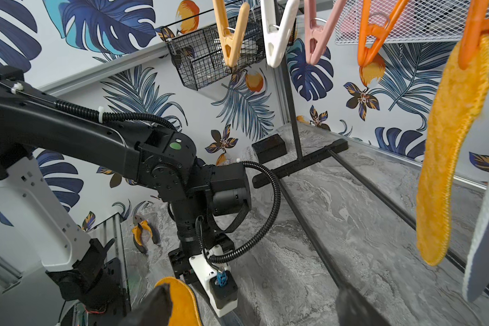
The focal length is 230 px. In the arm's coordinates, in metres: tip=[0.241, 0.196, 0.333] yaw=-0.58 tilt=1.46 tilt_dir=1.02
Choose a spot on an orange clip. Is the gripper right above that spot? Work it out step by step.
Orange clip: at (471, 41)
Where the gripper would land: below the picture
Error right in the picture ≈ 0.152 m
Error up in the picture ≈ 0.113 m
Picture right, in the arm's axes = (cos(yaw), sin(yaw)) = (cos(-0.58), sin(-0.58)) = (0.836, -0.548)
Picture up, in the arm's axes = (-sin(yaw), cos(yaw)) = (0.548, 0.836)
Move = error right × picture right + error up × picture up = 0.152 × (0.836, -0.548) + 0.113 × (0.548, 0.836) = (0.189, 0.011) m
Goal = tip + move = (0.241, 0.196) + (0.189, 0.011) = (0.430, 0.207) m
Length of the move = √(0.189² + 0.011²) = 0.189 m
Lined up (within 0.02 m)? 0.189 ≥ 0.02, so no
